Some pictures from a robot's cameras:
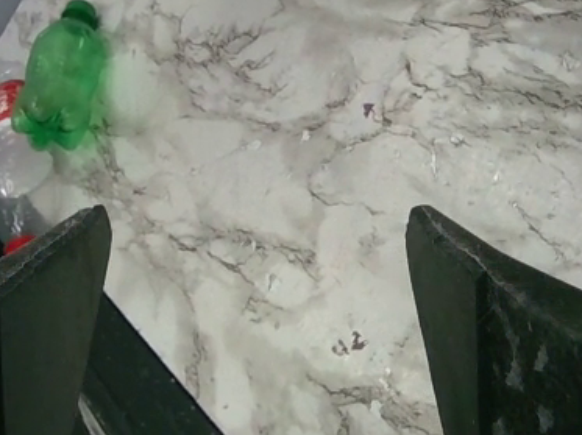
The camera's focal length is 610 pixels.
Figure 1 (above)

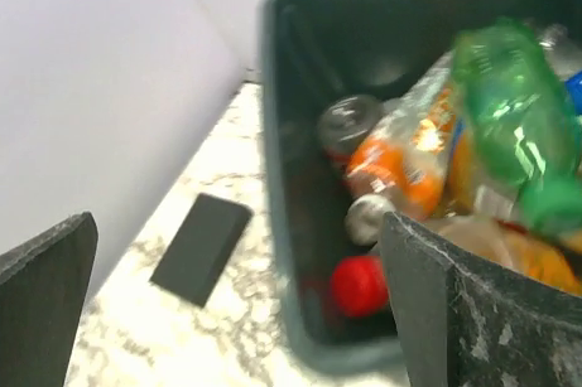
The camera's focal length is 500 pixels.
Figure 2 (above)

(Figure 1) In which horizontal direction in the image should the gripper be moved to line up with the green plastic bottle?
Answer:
left
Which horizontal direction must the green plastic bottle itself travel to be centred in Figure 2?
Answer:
left
